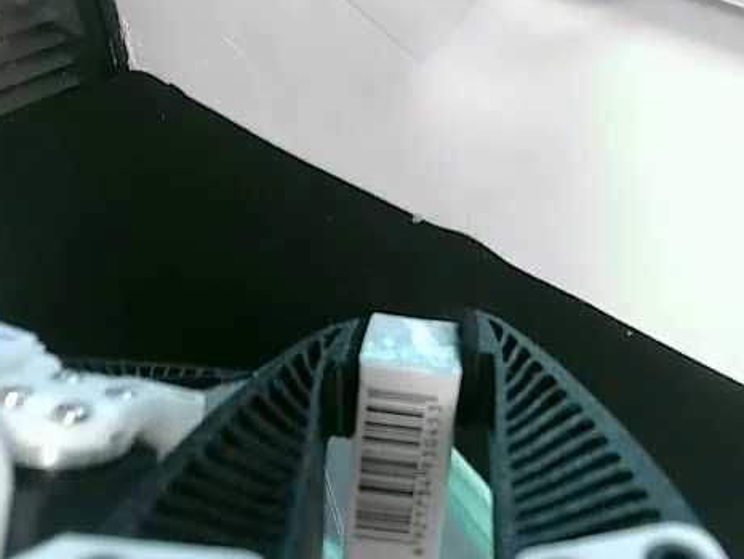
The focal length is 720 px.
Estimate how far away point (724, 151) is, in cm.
36.6
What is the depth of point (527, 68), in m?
0.407
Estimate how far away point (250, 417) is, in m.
0.101
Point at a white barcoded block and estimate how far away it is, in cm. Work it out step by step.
Pixel: (394, 457)
Edge pixels: (353, 461), (448, 470)
Span in pixels = sqrt((448 - 353)^2 + (470 - 461)^2) = 95 px
Actual span: about 1.6 cm
Distance from the camera = focal length * actual span / span in pixels = 720 * 1.6 / 95 = 12.1 cm
